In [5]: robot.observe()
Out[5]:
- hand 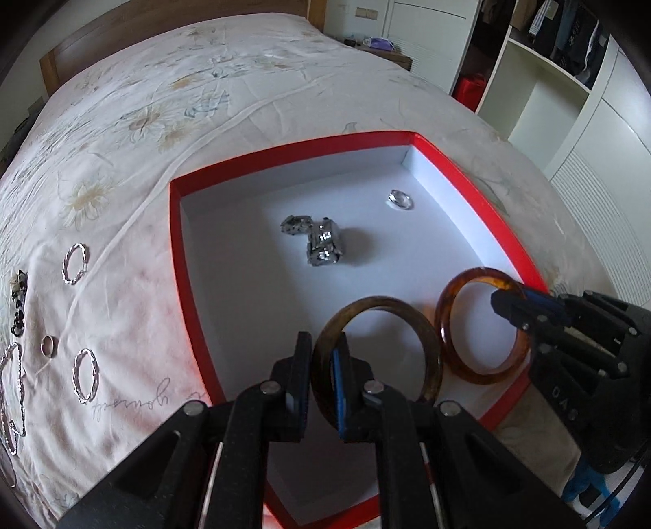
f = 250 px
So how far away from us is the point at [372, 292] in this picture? 14.9 centimeters.
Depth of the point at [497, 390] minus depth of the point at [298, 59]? -28.8 centimeters.
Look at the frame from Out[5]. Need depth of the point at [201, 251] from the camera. 14.7 centimeters.
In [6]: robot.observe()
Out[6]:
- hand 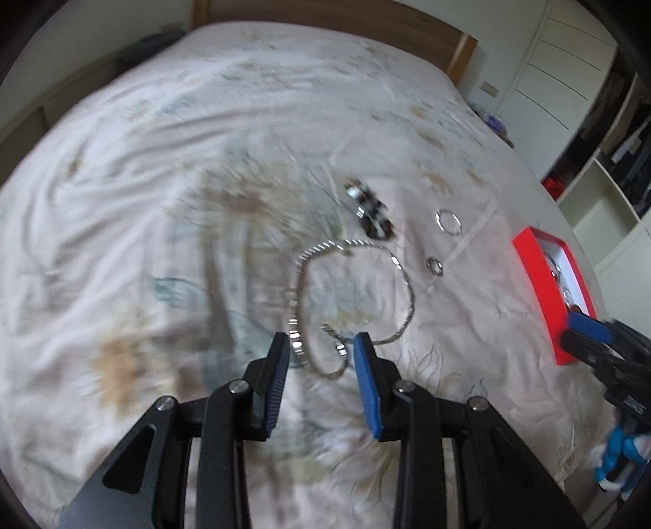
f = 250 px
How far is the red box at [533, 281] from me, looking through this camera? 25.7 centimeters.
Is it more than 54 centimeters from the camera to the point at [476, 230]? No.
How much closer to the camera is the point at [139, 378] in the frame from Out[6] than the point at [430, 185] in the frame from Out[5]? 9.0 centimeters.
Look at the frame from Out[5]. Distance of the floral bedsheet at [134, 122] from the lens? 23.7 centimeters.
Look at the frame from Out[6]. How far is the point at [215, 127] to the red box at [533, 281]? 48.6 centimeters.
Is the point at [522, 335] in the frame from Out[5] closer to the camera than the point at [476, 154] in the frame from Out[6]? Yes.
